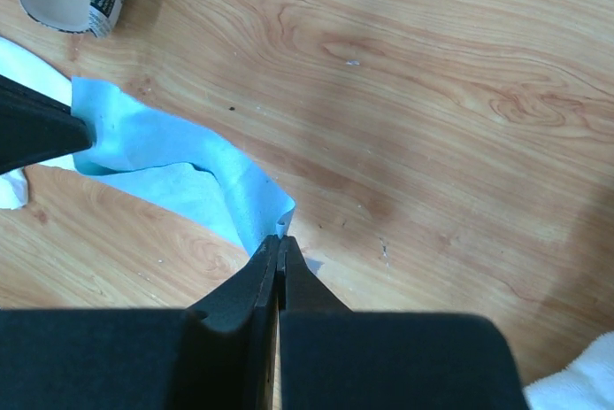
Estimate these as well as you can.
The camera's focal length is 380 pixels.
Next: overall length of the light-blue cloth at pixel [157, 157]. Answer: About 4 inches.
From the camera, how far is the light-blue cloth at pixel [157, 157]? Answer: About 6 inches.
